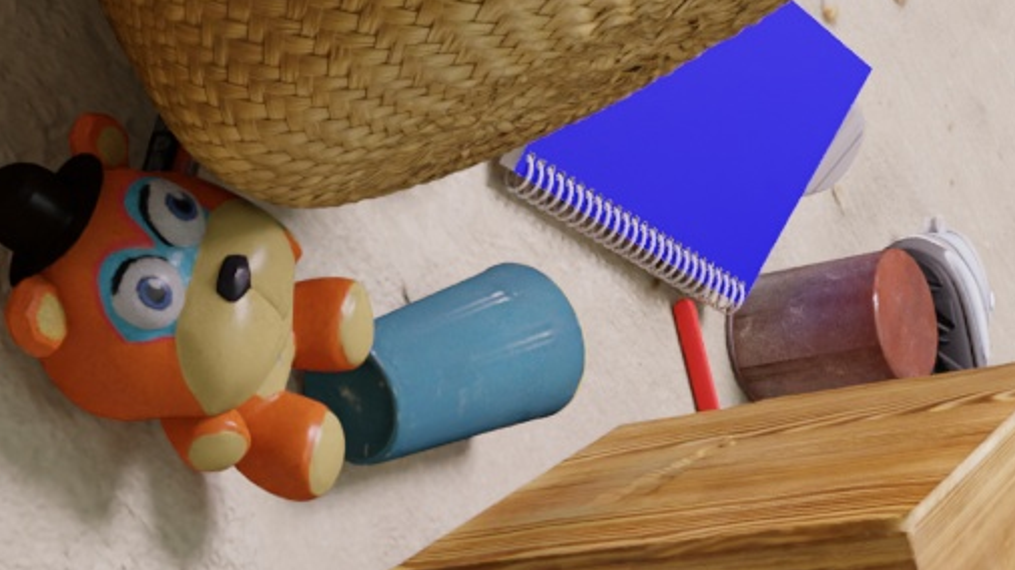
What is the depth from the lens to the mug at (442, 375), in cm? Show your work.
Edges: (339, 422), (576, 316)
Physical size parallel to the image plane ≈ 11.9 cm
Size in the image = √((576 − 339)² + (422 − 316)²) = 260 px
Focal length ≈ 1840 px
Distance = focal length × physical size ÷ size in the image = 1840 × 11.9 ÷ 260 = 84.2 cm
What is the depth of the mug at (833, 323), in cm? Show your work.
Edges: (727, 339), (935, 307)
Physical size parallel to the image plane ≈ 13.3 cm
Size in the image = √((935 − 727)² + (339 − 307)²) = 210 px
Distance = focal length × physical size ÷ size in the image = 1840 × 13.3 ÷ 210 = 116.5 cm
